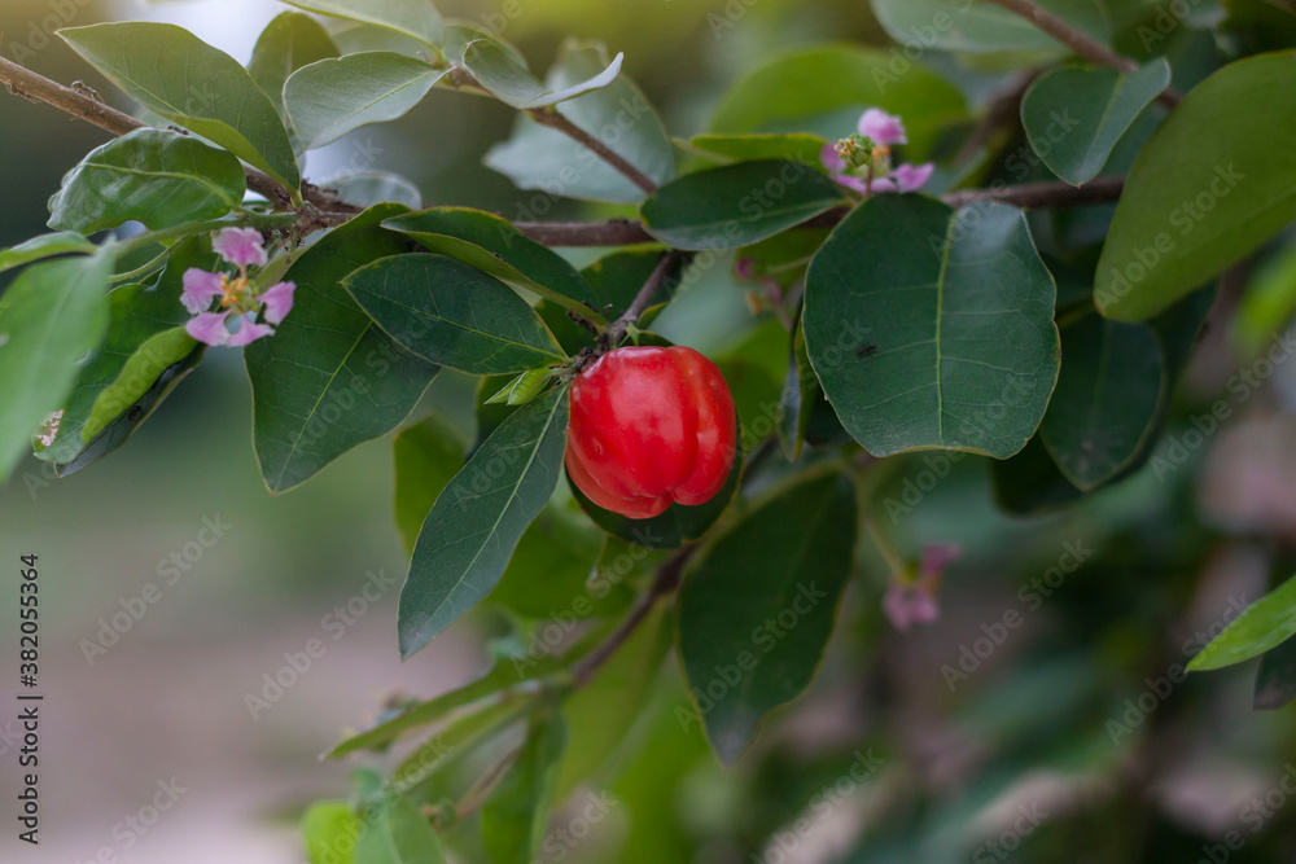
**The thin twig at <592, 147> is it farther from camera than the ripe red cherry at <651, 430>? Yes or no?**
Yes

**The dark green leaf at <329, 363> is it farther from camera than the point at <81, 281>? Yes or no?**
Yes

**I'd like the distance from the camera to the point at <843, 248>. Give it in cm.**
16.3 centimeters

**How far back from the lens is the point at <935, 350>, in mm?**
155 millimeters

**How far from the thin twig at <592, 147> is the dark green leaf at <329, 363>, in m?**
0.048 meters

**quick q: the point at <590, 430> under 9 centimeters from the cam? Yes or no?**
No

